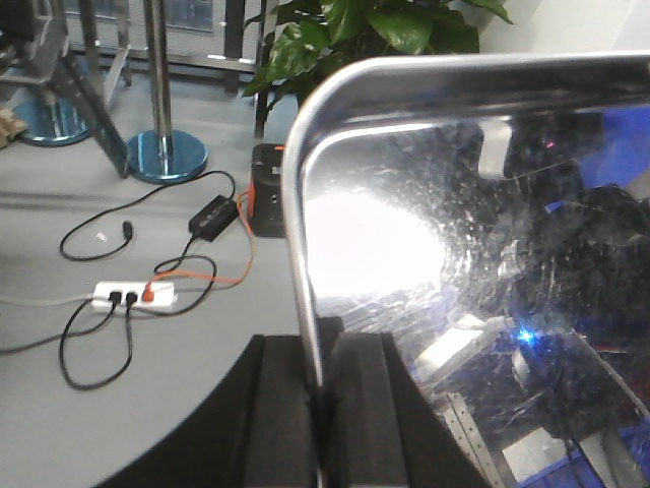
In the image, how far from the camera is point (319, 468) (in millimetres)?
91

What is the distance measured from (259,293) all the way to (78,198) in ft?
2.287

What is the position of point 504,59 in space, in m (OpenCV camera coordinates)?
(0.062, -0.053, 0.164)

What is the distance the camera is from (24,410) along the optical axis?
1153 mm

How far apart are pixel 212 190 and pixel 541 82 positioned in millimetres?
1655

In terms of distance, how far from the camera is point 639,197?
221 mm

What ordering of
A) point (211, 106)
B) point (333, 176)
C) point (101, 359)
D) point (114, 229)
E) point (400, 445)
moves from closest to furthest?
1. point (400, 445)
2. point (333, 176)
3. point (101, 359)
4. point (114, 229)
5. point (211, 106)

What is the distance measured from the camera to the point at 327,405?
97mm

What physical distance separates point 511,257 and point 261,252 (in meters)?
1.426

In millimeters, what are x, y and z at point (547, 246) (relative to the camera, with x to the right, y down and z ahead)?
(98, 10, 210)

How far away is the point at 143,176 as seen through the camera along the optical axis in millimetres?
1736

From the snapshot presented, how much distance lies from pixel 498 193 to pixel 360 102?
0.238ft

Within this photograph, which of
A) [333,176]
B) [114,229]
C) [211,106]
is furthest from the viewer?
[211,106]

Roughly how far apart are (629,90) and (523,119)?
1.96 inches

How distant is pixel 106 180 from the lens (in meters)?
1.728

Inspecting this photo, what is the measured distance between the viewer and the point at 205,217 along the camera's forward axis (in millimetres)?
1604

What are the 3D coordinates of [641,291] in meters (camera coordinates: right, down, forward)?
(0.144, 0.031, 0.221)

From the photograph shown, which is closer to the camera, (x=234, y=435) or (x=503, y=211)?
(x=234, y=435)

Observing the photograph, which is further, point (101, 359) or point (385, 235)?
point (101, 359)

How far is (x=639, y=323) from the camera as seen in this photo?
0.223 metres

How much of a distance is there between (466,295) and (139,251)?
146.1 centimetres

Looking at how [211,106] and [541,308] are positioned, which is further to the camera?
[211,106]

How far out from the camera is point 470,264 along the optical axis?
198 millimetres
